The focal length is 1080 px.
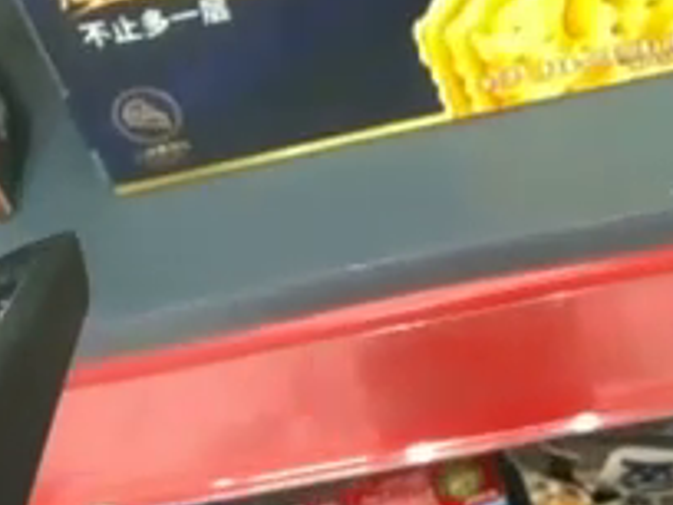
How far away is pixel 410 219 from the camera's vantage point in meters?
0.26

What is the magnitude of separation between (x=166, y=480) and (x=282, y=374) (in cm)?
4.1

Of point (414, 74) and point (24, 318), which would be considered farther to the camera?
point (414, 74)

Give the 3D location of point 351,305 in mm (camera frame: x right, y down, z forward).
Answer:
(4, 13, 254)

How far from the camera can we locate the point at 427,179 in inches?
10.67

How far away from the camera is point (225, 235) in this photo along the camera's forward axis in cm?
27.6

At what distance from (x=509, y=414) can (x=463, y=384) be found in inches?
0.56

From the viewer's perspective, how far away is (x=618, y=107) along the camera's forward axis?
0.895ft

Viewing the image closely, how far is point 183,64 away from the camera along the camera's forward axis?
0.27 meters

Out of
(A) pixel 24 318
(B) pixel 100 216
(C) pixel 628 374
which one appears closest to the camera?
(A) pixel 24 318

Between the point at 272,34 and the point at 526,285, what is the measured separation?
87mm

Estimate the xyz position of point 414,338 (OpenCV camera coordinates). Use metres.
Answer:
(0.018, 0.020, 0.249)

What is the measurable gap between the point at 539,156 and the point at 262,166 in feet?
0.24

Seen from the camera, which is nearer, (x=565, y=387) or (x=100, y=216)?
(x=565, y=387)

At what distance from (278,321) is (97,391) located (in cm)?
4.6

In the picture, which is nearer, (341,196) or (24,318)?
(24,318)

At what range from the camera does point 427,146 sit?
0.921 ft

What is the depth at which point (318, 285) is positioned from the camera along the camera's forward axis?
254 millimetres

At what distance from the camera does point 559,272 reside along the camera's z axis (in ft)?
0.80

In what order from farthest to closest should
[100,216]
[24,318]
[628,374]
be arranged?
1. [100,216]
2. [628,374]
3. [24,318]

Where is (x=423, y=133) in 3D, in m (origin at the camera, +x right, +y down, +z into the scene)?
(0.023, -0.031, 0.284)

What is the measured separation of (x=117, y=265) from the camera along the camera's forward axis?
0.28m
